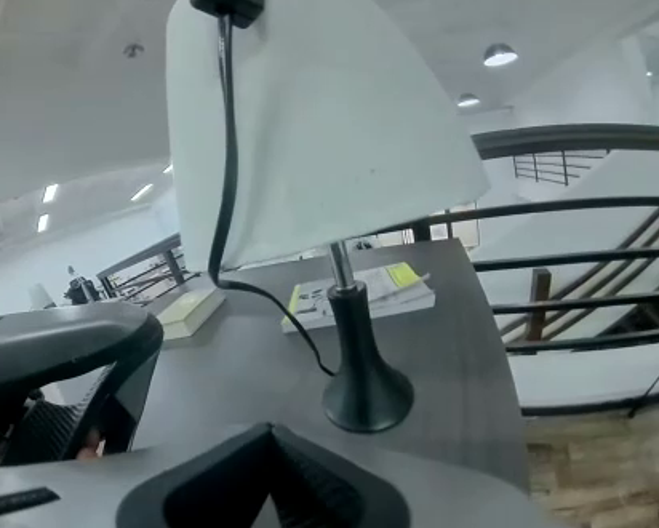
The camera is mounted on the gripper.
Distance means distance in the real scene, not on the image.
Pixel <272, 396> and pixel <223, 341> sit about 216 mm from each other.
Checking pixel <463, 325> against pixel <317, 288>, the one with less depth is pixel <463, 325>.
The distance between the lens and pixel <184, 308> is 547 mm.
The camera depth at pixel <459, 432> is 186 mm.
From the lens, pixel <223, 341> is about 438 mm away.
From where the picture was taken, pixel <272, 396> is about 278 mm away.
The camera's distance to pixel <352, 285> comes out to 207 mm.
